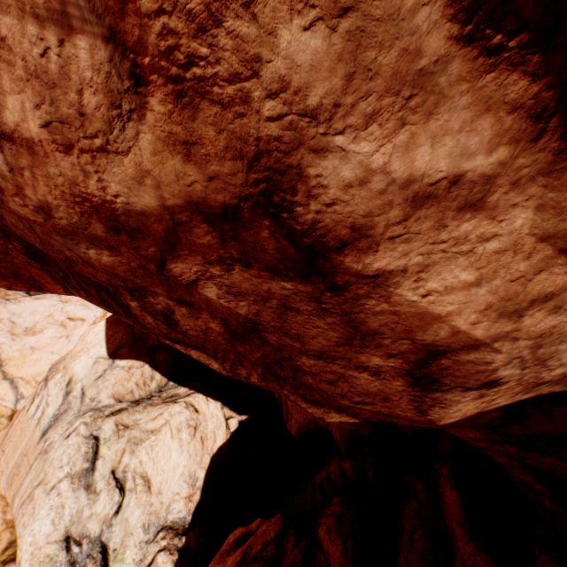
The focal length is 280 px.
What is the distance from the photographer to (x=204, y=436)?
10.6m

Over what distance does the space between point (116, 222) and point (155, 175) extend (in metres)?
0.56

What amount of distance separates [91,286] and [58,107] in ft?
9.76

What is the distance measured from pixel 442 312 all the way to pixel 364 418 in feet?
10.6

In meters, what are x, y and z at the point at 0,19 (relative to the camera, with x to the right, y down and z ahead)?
(-1.28, -1.20, 1.29)

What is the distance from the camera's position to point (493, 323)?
5.99ft

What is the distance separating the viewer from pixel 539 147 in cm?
126

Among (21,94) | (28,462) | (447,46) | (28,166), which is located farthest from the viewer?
(28,462)

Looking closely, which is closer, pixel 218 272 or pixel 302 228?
pixel 302 228

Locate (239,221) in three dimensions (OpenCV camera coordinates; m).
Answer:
(-0.26, -0.36, 1.65)

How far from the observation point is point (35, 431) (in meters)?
9.37

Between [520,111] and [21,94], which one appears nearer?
[520,111]

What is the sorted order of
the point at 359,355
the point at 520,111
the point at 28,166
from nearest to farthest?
the point at 520,111, the point at 28,166, the point at 359,355

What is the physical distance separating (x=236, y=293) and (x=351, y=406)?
2201mm

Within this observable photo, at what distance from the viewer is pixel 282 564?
5.88 meters

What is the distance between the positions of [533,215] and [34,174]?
285 cm

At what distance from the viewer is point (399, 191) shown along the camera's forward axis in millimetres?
1371

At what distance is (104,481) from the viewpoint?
27.4ft

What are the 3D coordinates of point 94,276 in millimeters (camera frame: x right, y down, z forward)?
(-1895, -67, 2840)

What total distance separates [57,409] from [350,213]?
1218 centimetres

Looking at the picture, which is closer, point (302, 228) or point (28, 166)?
point (302, 228)

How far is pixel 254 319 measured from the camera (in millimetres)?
2508

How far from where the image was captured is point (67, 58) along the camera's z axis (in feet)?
4.18
